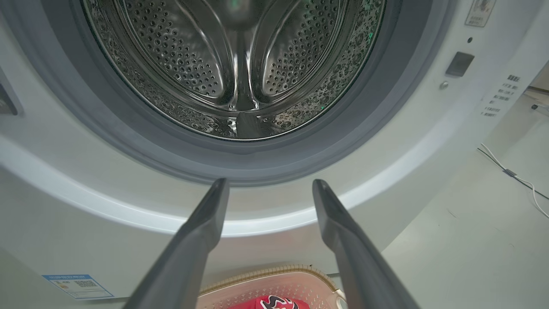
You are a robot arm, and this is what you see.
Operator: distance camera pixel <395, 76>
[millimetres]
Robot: About 191 mm
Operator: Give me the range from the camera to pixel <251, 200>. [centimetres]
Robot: About 27.6 cm
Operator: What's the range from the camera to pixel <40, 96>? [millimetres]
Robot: About 150 mm
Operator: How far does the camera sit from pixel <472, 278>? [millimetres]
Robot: About 525 mm
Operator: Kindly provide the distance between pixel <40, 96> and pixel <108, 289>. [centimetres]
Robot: About 35.1 cm
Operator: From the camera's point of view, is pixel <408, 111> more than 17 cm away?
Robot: Yes
